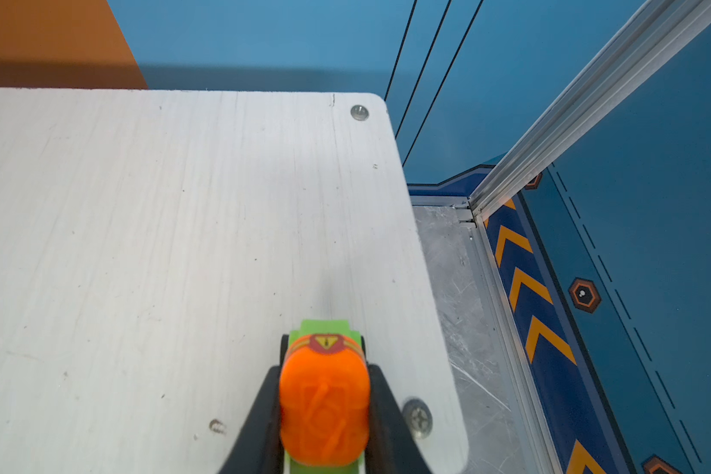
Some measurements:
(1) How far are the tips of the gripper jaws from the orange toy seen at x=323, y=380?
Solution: 0.025 m
